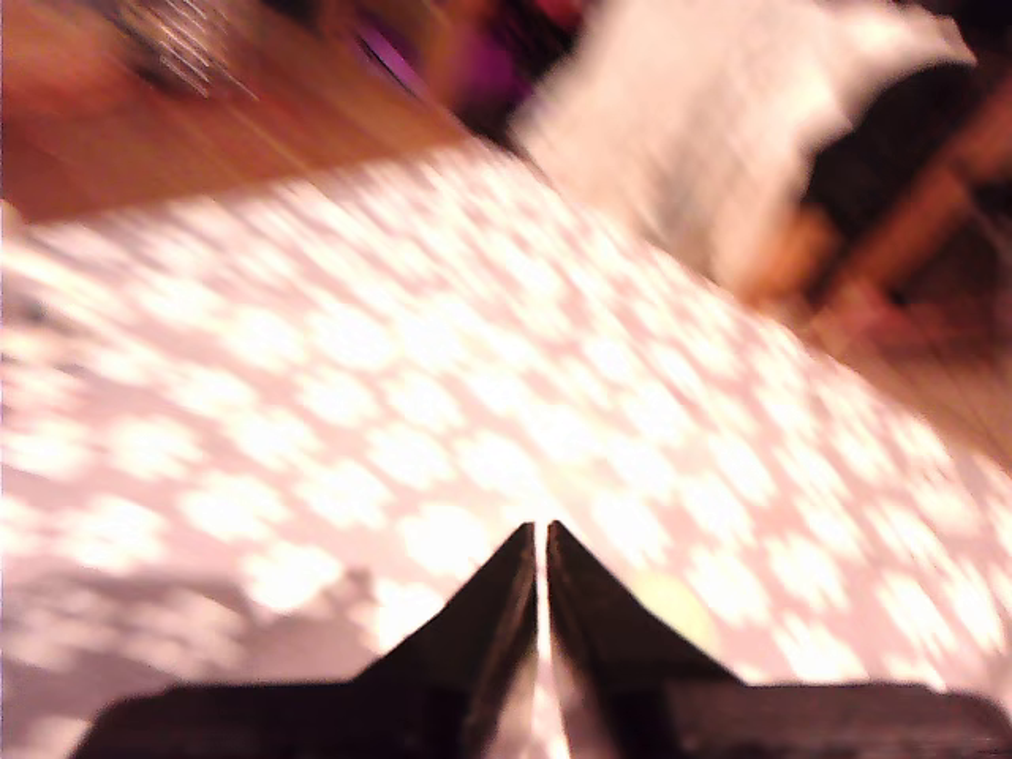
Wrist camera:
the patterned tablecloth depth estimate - 33 centimeters
